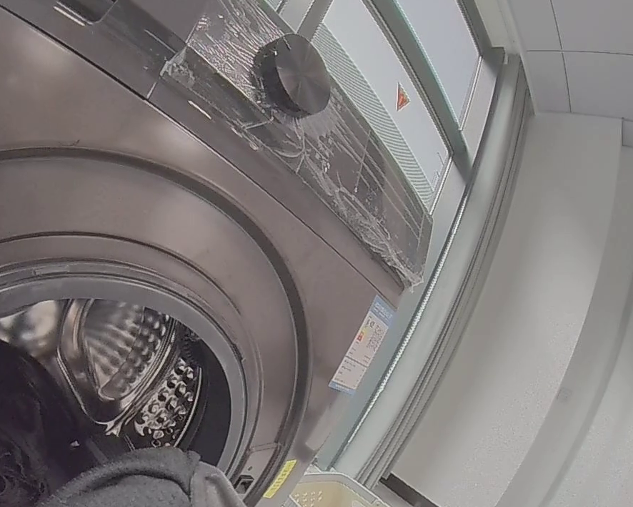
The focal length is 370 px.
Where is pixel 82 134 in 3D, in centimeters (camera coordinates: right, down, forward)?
(-12.1, -6.7, 16.8)

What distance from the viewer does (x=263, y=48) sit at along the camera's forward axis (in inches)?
9.38

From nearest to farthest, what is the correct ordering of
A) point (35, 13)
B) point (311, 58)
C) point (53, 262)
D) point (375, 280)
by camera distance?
1. point (35, 13)
2. point (53, 262)
3. point (311, 58)
4. point (375, 280)

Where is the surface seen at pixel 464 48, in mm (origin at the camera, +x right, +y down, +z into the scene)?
(1005, -1257, 2268)

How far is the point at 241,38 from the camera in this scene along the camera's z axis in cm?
22.3

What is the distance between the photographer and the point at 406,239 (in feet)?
1.39

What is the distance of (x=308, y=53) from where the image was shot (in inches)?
10.08

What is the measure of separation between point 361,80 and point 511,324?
5.707ft

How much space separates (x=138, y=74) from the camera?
0.589 feet

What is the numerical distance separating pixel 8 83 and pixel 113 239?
10.9cm

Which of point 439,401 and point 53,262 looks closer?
point 53,262

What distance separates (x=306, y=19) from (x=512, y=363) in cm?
218.5

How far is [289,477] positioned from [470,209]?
2.22m

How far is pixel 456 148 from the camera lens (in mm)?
2374

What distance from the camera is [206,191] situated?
0.23 meters

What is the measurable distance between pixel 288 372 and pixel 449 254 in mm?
2097

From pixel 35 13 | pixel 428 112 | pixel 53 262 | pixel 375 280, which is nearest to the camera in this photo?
pixel 35 13

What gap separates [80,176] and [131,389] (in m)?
0.49

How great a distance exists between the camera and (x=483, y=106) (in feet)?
8.00

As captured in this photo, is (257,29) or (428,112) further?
(428,112)

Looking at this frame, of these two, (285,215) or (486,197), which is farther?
(486,197)

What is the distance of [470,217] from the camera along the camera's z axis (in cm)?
230.6

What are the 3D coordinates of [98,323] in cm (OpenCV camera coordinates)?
(-30.9, 10.4, 46.9)
